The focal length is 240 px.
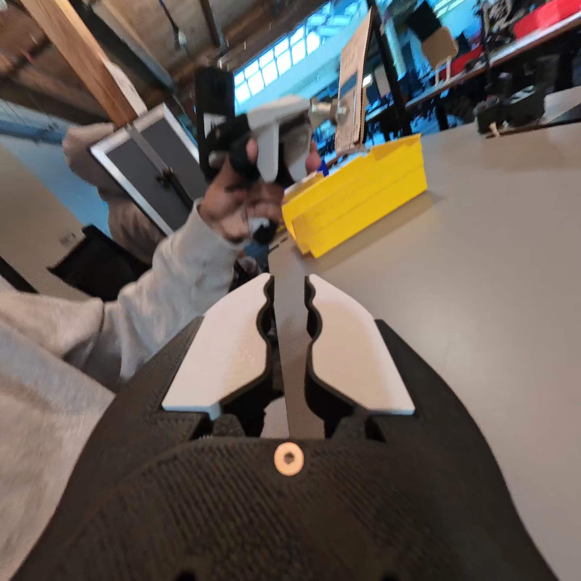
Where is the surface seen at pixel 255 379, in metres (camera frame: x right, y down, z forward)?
(-0.010, 0.026, 0.071)

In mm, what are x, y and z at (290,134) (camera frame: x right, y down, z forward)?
(0, -150, 234)

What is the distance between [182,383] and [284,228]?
37.31 inches

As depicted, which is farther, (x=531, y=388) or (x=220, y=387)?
(x=531, y=388)

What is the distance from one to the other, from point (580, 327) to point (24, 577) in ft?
0.918

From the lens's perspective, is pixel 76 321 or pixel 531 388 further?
pixel 76 321

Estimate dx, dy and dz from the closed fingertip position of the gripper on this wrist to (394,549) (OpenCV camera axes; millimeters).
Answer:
(17, 49, -106)

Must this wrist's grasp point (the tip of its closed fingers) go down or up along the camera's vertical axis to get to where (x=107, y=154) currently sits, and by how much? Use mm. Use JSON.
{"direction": "up", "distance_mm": 363}

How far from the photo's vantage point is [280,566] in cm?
3.8

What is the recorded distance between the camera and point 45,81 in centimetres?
311.1

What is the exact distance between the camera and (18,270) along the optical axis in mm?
2620

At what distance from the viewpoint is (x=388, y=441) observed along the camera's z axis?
5.8cm

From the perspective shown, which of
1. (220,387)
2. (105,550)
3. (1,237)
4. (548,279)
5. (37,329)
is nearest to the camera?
(105,550)

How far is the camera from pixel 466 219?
34.8 cm

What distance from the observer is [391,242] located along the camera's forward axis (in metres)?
0.413

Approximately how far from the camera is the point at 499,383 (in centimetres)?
17.1

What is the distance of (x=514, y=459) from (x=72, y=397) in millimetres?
373

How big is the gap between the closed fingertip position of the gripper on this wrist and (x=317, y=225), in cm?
36.8

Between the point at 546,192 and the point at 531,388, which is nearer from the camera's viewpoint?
the point at 531,388

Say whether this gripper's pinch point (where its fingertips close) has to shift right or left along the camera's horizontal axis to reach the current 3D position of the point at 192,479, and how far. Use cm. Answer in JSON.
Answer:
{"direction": "left", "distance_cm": 1.9}

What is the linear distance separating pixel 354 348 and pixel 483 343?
180 millimetres

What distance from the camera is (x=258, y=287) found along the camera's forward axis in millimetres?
115

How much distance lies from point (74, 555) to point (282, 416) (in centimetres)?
25.0

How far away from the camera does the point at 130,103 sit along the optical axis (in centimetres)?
148.2

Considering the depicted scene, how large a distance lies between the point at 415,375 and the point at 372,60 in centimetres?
546.3

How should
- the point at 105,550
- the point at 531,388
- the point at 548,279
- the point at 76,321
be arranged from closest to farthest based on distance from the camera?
the point at 105,550 < the point at 531,388 < the point at 548,279 < the point at 76,321

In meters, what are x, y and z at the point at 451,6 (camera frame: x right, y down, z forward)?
(2.997, -5.291, 4.542)
